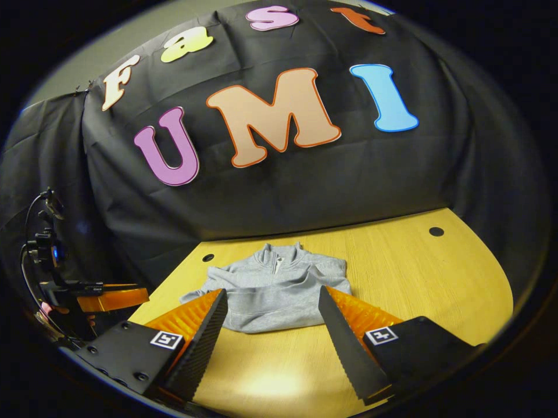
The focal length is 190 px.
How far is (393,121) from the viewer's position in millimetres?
484

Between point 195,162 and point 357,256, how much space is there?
64.2 cm

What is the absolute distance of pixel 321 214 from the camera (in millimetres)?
662

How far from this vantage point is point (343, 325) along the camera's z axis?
0.09 meters

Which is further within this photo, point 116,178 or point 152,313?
point 116,178

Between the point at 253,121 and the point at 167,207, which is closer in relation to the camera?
the point at 253,121

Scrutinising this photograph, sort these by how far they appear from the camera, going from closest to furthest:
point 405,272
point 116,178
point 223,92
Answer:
point 405,272 < point 223,92 < point 116,178

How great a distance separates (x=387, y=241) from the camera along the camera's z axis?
1.627ft

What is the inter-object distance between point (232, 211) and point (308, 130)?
431 mm

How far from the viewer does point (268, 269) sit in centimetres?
51.9

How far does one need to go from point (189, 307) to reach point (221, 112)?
0.64m

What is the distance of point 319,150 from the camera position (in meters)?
0.57

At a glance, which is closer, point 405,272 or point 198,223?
point 405,272

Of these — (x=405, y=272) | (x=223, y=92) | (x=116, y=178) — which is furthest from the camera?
(x=116, y=178)

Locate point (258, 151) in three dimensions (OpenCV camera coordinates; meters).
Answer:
(-0.067, -0.218, 0.592)

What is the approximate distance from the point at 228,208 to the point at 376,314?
2.180ft

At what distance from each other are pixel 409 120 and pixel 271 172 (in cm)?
55.7

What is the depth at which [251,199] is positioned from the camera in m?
0.67

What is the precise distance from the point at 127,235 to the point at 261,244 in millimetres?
712

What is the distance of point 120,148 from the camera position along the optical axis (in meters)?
0.57

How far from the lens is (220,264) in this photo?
63.4cm

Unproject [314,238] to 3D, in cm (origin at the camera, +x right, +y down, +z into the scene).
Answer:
(12.6, 11.9, 63.9)

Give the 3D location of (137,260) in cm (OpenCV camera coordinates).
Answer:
(-76.4, 31.2, 76.2)
